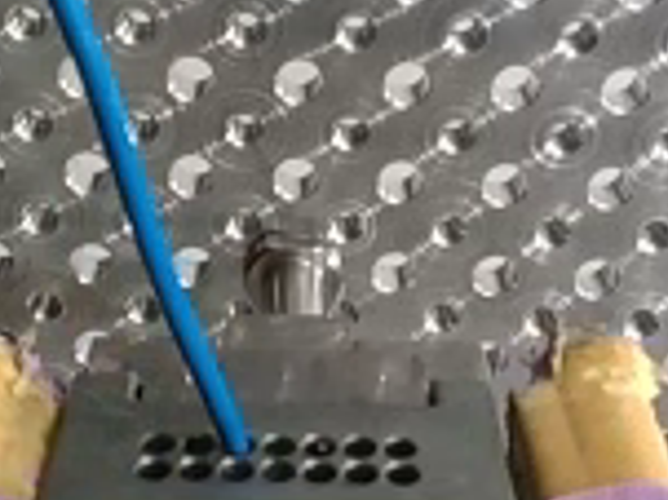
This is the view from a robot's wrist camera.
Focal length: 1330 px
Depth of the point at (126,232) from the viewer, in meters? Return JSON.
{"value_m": 0.256}
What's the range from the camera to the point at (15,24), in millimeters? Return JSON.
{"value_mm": 236}
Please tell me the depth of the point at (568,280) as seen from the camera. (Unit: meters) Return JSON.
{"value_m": 0.265}
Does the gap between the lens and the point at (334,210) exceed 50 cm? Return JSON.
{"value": false}
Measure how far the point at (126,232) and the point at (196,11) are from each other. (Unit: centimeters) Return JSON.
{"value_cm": 4.8}
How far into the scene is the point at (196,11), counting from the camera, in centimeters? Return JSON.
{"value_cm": 23.4}
